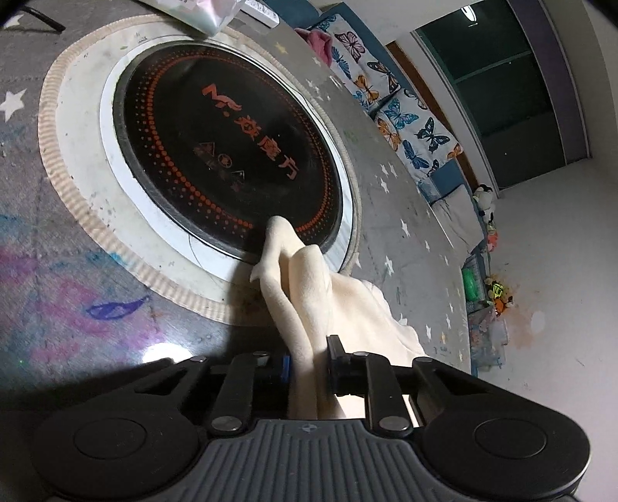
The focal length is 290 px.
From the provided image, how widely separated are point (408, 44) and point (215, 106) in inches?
92.38

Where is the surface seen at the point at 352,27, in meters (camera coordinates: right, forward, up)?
(0.248, 1.212, 1.434)

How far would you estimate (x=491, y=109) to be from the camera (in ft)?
6.746

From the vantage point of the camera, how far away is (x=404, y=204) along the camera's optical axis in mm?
448

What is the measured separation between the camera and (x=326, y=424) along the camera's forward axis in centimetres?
6.1

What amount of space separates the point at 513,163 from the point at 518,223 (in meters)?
0.704

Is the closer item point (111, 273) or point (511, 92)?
point (111, 273)

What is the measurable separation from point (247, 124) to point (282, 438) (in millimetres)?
227

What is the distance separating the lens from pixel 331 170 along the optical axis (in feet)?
0.967

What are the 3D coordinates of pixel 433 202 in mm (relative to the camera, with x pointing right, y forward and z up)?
(970, 2057, 531)

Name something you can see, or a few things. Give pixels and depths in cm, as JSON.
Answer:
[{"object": "round black cooktop", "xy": [228, 147], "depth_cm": 18.8}, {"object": "cream garment", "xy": [309, 278], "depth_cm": 15.7}]

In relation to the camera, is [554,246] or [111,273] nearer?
[111,273]

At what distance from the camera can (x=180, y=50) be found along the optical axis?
17.0cm

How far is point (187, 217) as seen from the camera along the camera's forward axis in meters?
0.147

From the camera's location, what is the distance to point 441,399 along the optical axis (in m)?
0.065

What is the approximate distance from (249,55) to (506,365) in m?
2.392

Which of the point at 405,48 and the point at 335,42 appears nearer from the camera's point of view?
the point at 335,42

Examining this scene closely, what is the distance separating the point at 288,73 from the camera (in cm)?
29.2
